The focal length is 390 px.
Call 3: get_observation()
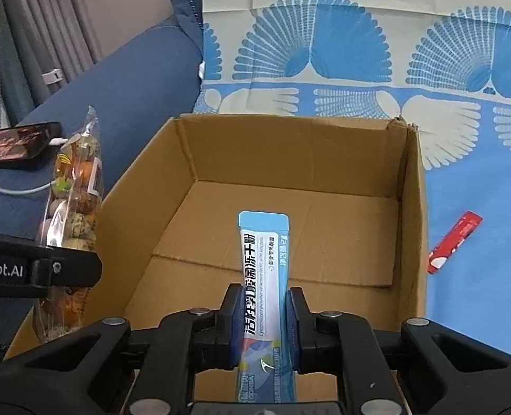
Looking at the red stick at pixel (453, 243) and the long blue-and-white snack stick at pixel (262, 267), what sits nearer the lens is the long blue-and-white snack stick.
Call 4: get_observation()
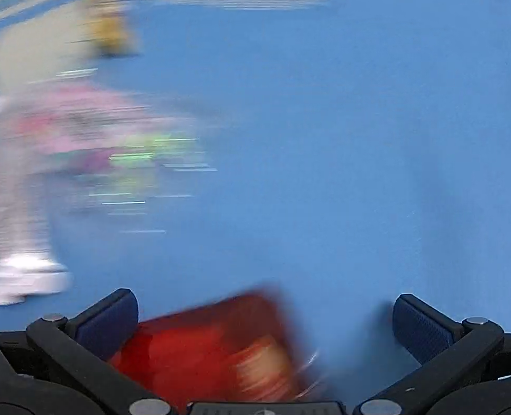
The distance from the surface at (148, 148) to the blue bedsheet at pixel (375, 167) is 109 mm.
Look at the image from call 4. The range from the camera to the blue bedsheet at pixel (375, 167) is 180 mm.
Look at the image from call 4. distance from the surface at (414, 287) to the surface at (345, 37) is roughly 188 mm
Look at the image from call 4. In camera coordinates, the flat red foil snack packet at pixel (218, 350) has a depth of 132 mm.
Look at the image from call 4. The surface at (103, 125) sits 185 mm from the camera.
